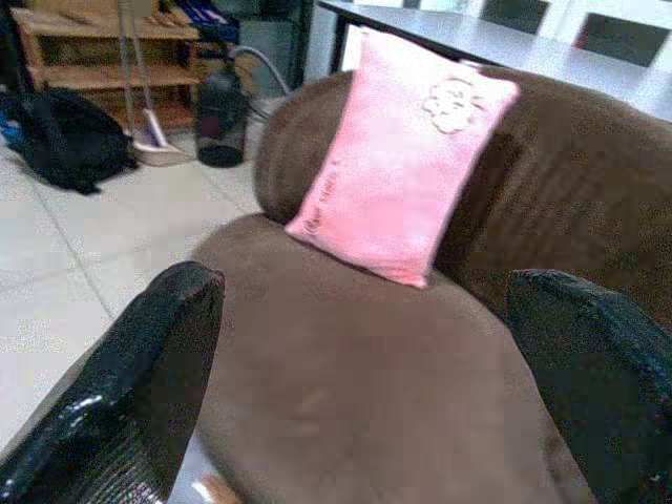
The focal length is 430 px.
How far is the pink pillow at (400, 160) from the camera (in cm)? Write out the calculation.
Real span ≈ 36.7 cm
Edges: (359, 264), (443, 57)
Span in pixels = √((443 − 359)² + (264 − 57)²) = 223 px
Depth = focal length × real span / span in pixels = 430 × 36.7 / 223 = 70.8 cm
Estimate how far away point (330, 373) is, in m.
0.582
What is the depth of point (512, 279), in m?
0.102
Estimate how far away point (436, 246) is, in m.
0.762
